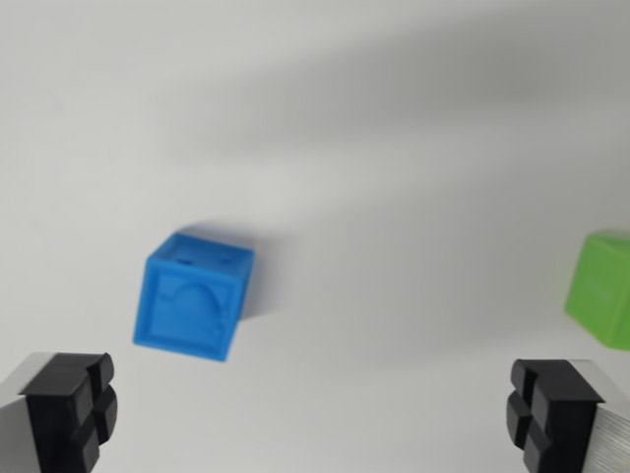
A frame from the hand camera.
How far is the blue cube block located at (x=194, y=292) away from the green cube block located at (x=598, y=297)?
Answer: Roughly 23.8 centimeters.
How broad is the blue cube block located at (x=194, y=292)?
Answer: Roughly 5.3 centimeters.
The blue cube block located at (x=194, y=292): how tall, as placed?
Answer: Roughly 5.7 centimeters.
